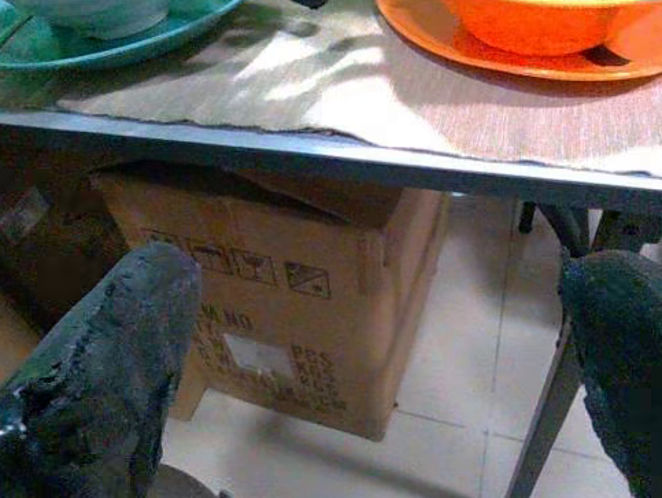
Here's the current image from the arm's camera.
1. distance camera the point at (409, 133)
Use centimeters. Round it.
The depth is 28 centimeters.
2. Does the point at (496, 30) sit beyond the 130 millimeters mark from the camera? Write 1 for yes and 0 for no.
1
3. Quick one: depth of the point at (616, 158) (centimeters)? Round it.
That's 25 centimeters.
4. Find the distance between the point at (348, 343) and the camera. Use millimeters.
Estimated at 679 millimeters.
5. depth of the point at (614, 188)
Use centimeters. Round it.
That's 24 centimeters.
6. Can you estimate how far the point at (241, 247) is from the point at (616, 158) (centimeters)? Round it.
Around 42 centimeters.
